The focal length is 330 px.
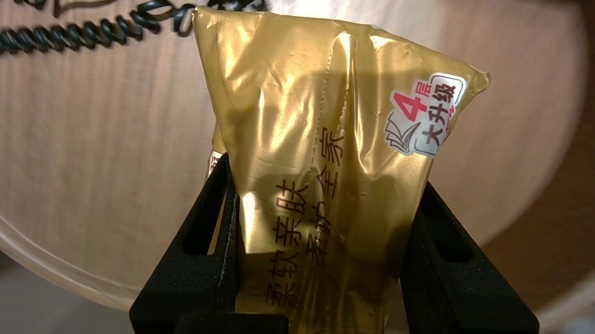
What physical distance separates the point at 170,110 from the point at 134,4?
72mm

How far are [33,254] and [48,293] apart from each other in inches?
1.34

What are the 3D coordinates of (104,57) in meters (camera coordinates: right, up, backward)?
(-0.133, 0.076, -0.222)

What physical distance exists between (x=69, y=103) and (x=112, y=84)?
0.122 feet

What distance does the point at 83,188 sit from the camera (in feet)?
0.828

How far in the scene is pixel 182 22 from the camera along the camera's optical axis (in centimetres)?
21.3

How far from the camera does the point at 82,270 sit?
0.261 metres

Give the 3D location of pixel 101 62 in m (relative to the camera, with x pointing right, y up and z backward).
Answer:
(-0.136, 0.073, -0.224)

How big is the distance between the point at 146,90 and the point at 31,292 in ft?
0.648

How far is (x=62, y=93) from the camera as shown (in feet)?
0.763

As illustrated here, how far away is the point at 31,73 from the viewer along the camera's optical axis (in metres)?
0.228

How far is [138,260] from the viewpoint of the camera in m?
0.259

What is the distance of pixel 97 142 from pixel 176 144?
0.061 metres

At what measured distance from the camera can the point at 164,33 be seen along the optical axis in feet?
0.707

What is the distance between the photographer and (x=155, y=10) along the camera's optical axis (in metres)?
0.209

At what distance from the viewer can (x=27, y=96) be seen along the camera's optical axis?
23.3 cm

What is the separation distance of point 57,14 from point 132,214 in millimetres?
148

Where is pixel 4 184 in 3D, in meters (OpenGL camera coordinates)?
(-0.230, -0.014, -0.250)
